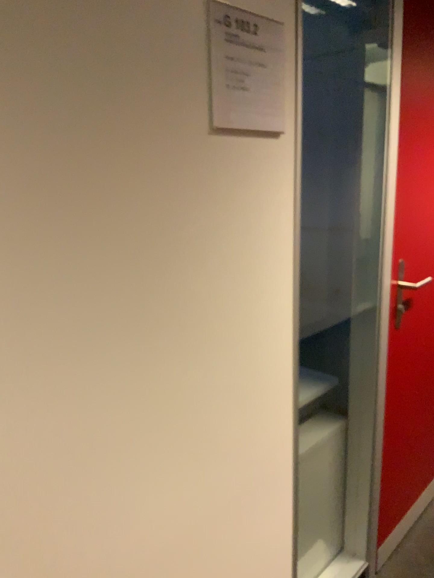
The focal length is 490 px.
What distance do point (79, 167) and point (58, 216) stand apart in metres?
0.08

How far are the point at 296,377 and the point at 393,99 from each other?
839 millimetres

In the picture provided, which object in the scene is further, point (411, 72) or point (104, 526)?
point (411, 72)

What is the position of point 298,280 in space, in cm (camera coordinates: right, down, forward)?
(41, -1, 241)

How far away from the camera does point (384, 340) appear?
158 cm

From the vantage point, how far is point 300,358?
2.72 metres

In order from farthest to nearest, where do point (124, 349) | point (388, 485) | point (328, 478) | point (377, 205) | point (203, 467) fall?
point (388, 485), point (328, 478), point (377, 205), point (203, 467), point (124, 349)

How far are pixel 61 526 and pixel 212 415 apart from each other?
0.34 metres

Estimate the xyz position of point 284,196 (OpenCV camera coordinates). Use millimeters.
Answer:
(151, -190, 1076)

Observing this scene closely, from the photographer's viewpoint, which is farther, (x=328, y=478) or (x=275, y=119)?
(x=328, y=478)

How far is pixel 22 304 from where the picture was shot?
66 cm

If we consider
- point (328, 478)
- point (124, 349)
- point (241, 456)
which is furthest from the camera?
point (328, 478)

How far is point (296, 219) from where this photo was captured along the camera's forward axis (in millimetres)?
1143

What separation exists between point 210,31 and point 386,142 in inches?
30.2

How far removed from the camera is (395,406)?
1.73m

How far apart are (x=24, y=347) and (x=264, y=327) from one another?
1.80 ft

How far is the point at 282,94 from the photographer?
102 centimetres

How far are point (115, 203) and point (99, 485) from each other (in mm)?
452

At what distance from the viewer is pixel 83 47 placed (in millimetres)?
672

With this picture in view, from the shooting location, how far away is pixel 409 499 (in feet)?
6.44

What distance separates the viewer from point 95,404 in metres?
0.76

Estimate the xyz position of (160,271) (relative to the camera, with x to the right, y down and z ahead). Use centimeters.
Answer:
(-9, -2, 83)

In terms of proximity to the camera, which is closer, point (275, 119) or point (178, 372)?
point (178, 372)
